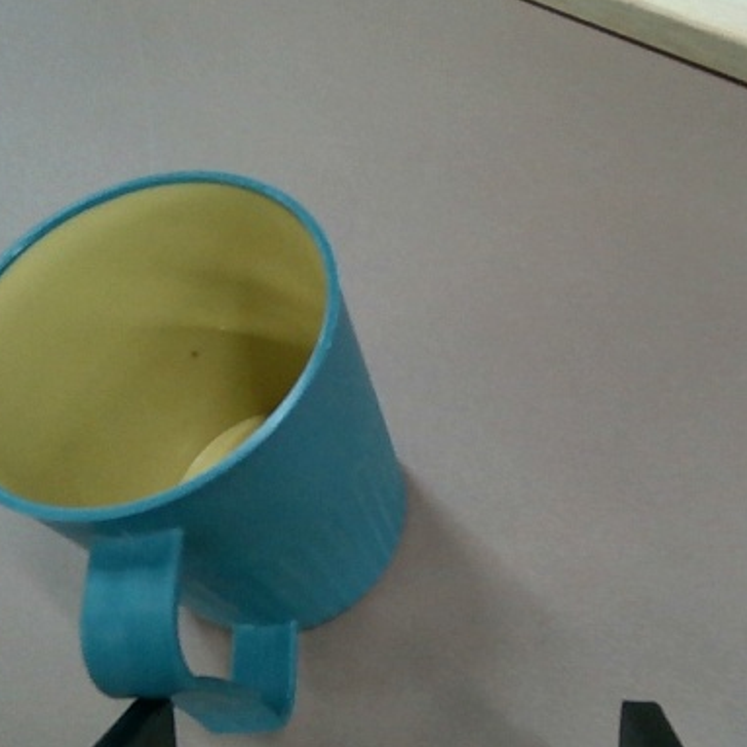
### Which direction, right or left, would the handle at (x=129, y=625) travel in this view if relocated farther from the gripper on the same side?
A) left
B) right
A) left

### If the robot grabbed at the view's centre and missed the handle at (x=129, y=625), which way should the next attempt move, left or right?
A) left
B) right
A) left

